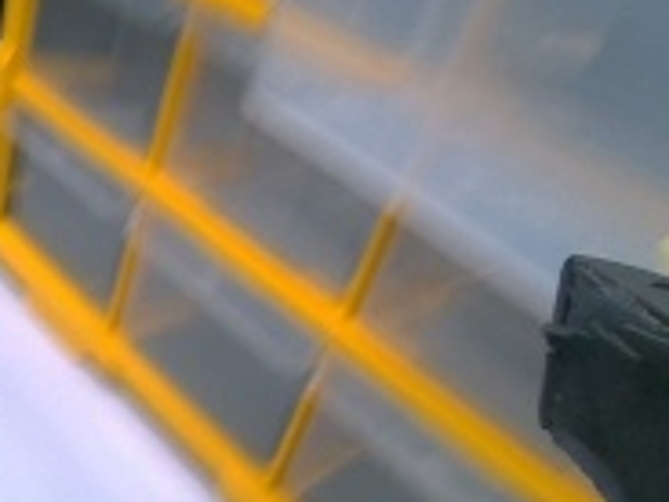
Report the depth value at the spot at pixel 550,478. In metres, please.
Roughly 0.275 m.

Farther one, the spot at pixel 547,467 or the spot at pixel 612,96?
The spot at pixel 547,467.

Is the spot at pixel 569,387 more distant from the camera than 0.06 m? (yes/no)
Yes.

